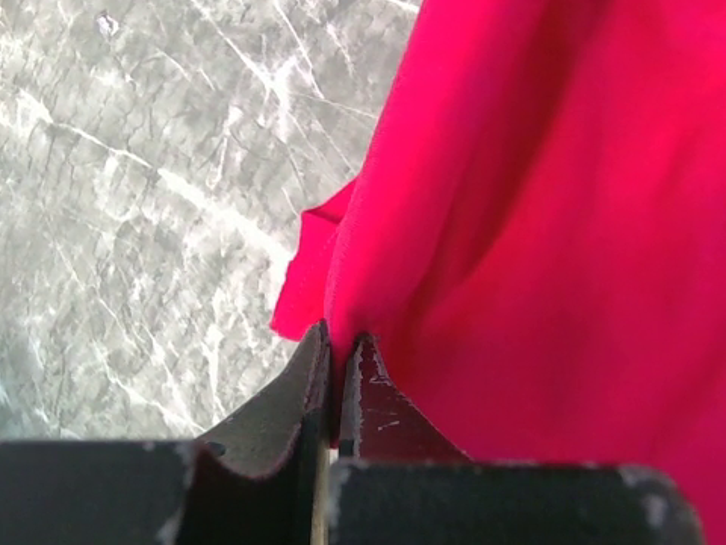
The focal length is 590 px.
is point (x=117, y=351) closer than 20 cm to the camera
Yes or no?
no
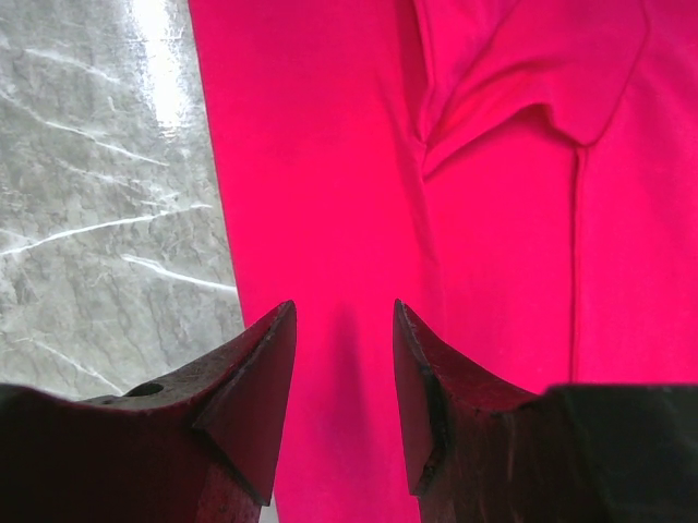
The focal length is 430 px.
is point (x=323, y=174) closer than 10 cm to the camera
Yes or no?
no
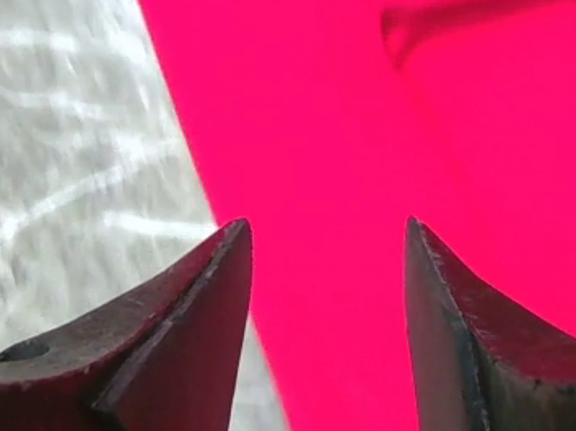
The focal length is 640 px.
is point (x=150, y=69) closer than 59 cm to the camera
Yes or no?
yes
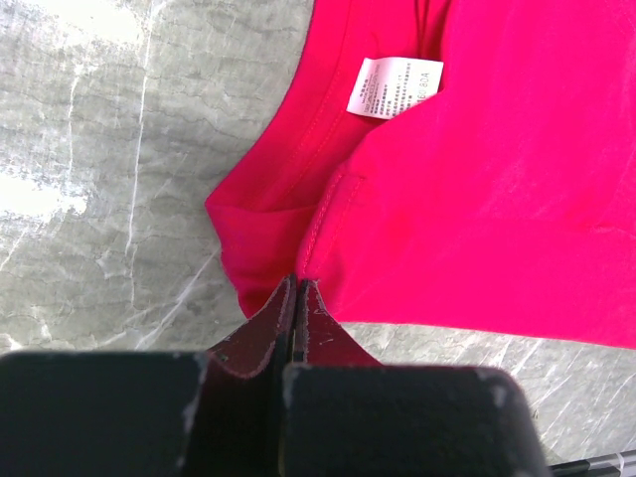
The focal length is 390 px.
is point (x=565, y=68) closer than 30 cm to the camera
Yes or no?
yes
